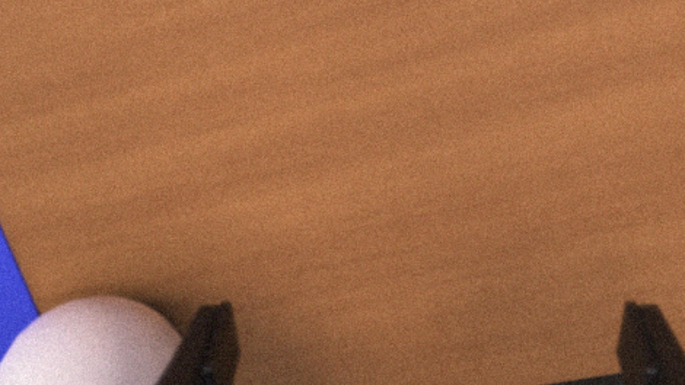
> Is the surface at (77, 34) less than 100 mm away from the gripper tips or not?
Yes.
